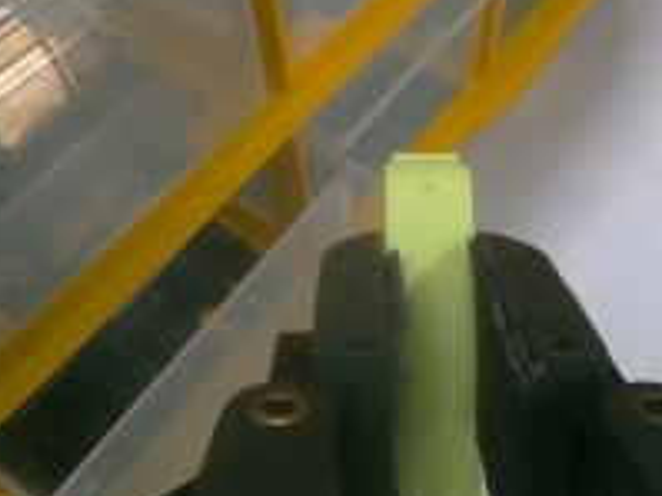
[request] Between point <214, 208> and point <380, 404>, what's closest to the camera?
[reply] Point <380, 404>, it seems.
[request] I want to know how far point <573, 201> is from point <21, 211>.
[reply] It comes to 9 in.
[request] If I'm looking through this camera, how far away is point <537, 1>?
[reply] 14 in.
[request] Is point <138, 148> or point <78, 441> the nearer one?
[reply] Going with point <138, 148>.
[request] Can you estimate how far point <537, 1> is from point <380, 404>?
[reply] Estimated: 13 in.
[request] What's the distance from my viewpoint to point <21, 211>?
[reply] Roughly 6 in.
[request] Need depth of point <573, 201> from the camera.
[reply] That's 12 in.
